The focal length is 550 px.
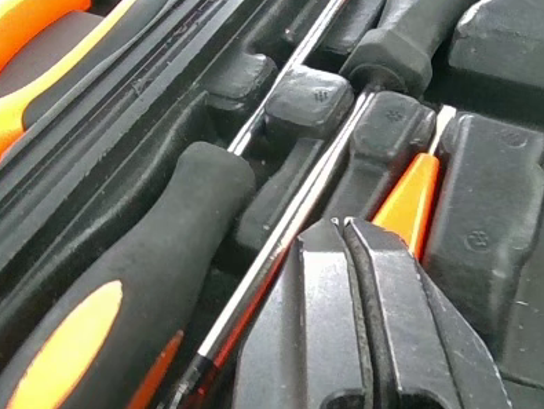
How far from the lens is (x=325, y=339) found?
0.205 feet

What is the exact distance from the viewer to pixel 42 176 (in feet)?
0.38

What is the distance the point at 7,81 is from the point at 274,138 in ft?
0.26

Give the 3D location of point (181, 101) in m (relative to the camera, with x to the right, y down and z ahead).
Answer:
(-0.022, -0.026, 0.136)

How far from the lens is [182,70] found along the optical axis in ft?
0.44

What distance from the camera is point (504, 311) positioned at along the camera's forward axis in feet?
0.33

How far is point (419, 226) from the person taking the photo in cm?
10.9

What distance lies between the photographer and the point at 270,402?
0.190ft

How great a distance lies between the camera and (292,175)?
0.12 meters

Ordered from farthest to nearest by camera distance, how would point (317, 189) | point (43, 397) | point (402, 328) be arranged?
point (317, 189)
point (43, 397)
point (402, 328)

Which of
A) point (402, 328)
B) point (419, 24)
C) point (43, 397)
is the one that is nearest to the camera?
point (402, 328)

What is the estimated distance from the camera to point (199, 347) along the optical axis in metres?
0.11

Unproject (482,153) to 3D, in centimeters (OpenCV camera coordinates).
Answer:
(4.6, -1.1, 11.6)

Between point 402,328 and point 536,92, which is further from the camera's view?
point 536,92

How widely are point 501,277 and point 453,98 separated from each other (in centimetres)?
6.7

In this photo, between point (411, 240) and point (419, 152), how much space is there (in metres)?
0.03

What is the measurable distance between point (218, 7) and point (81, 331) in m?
0.10

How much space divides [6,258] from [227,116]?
0.06m

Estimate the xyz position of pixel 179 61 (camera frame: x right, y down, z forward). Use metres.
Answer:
(-0.023, -0.036, 0.137)

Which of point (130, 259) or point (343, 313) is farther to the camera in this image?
point (130, 259)

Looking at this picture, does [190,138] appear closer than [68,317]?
No

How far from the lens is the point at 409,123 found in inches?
4.90

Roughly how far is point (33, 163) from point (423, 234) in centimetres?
8.3
